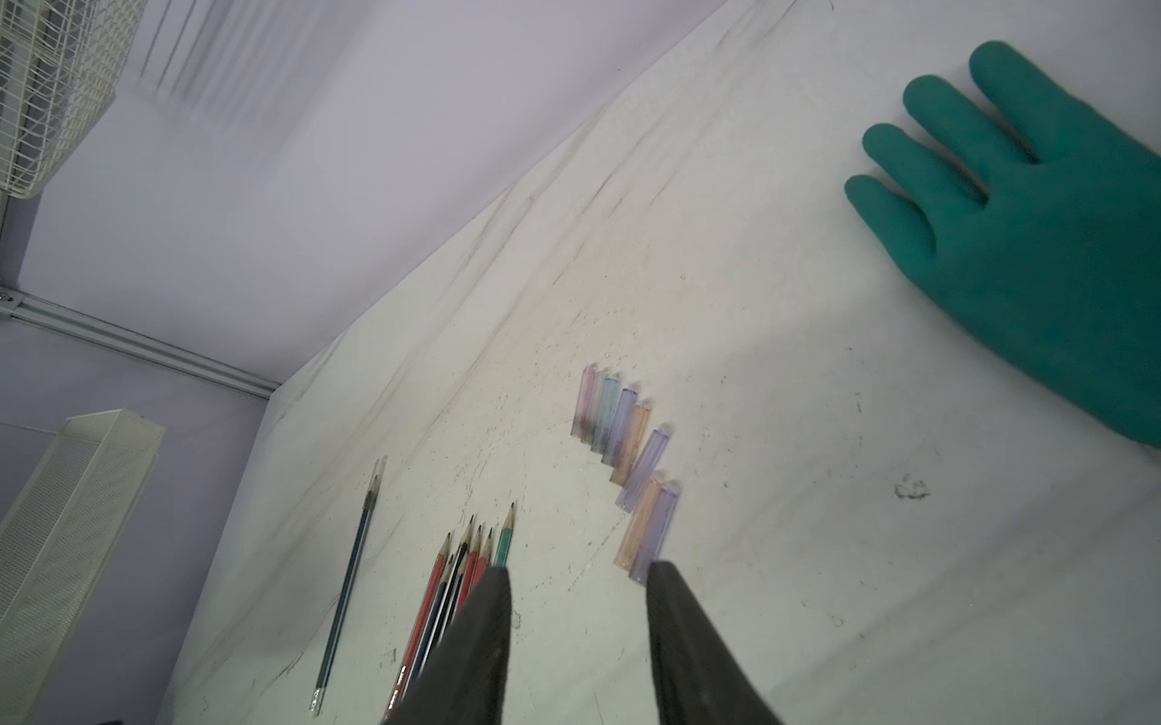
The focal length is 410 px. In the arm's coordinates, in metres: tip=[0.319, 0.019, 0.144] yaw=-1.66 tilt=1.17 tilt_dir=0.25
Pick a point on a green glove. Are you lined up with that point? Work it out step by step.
Green glove: at (1030, 248)
Spot straight below the gripper: (754, 616)
Error right in the picture ≈ 0.137 m
Error up in the picture ≈ 0.110 m
Picture right, in the arm's axes = (cos(yaw), sin(yaw)) = (cos(-1.66), sin(-1.66)) = (-0.089, -0.996)
Picture up, in the arm's axes = (-sin(yaw), cos(yaw)) = (0.996, -0.089)
Move = error right × picture right + error up × picture up = 0.137 × (-0.089, -0.996) + 0.110 × (0.996, -0.089) = (0.097, -0.146) m
New position = tip + move = (0.319, 0.019) + (0.097, -0.146) = (0.416, -0.127) m
Length of the move = √(0.097² + (-0.146)²) = 0.175 m
Lined up (within 0.02 m)? 0.175 ≥ 0.02, so no
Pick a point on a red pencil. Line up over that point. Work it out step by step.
Red pencil: at (441, 560)
Spot straight below the gripper: (754, 616)
Error right in the picture ≈ -0.224 m
Error up in the picture ≈ 0.038 m
Picture right, in the arm's axes = (cos(yaw), sin(yaw)) = (cos(-1.66), sin(-1.66)) = (-0.089, -0.996)
Picture up, in the arm's axes = (-sin(yaw), cos(yaw)) = (0.996, -0.089)
Move = error right × picture right + error up × picture up = -0.224 × (-0.089, -0.996) + 0.038 × (0.996, -0.089) = (0.058, 0.220) m
New position = tip + move = (0.319, 0.019) + (0.058, 0.220) = (0.377, 0.239) m
Length of the move = √(0.058² + 0.220²) = 0.228 m
Lined up to begin with (within 0.02 m)? 0.228 ≥ 0.02, so no
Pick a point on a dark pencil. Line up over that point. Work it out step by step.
Dark pencil: at (377, 474)
Spot straight below the gripper: (754, 616)
Error right in the picture ≈ -0.363 m
Error up in the picture ≈ 0.127 m
Picture right, in the arm's axes = (cos(yaw), sin(yaw)) = (cos(-1.66), sin(-1.66)) = (-0.089, -0.996)
Picture up, in the arm's axes = (-sin(yaw), cos(yaw)) = (0.996, -0.089)
Move = error right × picture right + error up × picture up = -0.363 × (-0.089, -0.996) + 0.127 × (0.996, -0.089) = (0.159, 0.350) m
New position = tip + move = (0.319, 0.019) + (0.159, 0.350) = (0.478, 0.369) m
Length of the move = √(0.159² + 0.350²) = 0.384 m
Lined up to begin with (within 0.02 m)? 0.384 ≥ 0.02, so no
